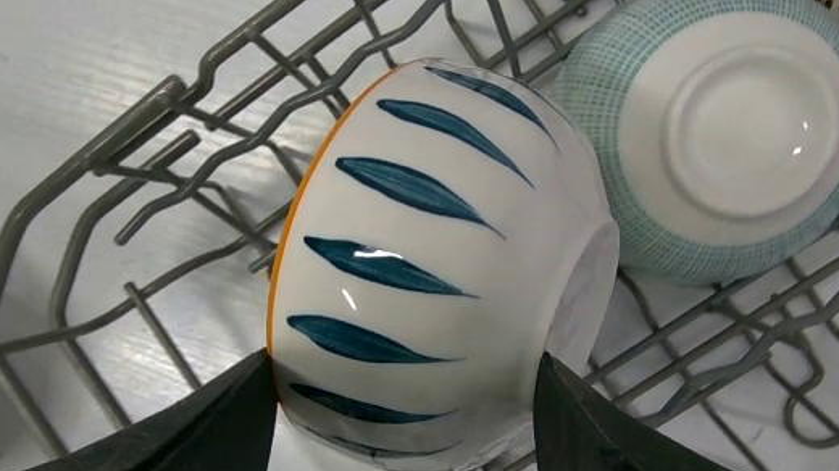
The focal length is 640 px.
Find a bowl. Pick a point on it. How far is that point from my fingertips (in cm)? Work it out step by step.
Where the fingertips would meet: pixel (402, 370), depth ≈ 14.9 cm
Bowl: pixel (447, 254), depth ≈ 12.5 cm
Ahead = object depth - fingertip depth = 12.5 - 14.9 = -2.4 cm
Right of the fingertips ≈ 1.0 cm
Down from the fingertips ≈ -2.6 cm
Straight-line distance = √(ahead² + right² + down²) = √((-2.4)² + 1.0² + (-2.6)²) = 3.7 cm
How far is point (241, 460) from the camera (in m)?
0.120
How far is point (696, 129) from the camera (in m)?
0.189
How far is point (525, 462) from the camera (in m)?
0.263
